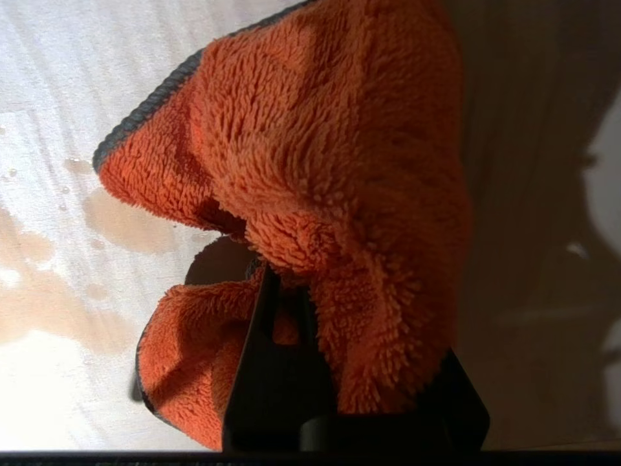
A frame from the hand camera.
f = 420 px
Query: Identify the one closer to the camera: the spot at (551, 329) or the spot at (34, 217).
Result: spot at (34, 217)
Query: Identify the one closer to the camera: the spot at (59, 45) or the spot at (514, 365).
Result: spot at (59, 45)
Query: Identify the one closer to the camera: the spot at (112, 317) or the spot at (617, 440).
Result: spot at (112, 317)
Query: distance camera the spot at (466, 39)
Report lengths in centimetres. Just the number.
Result: 12.9
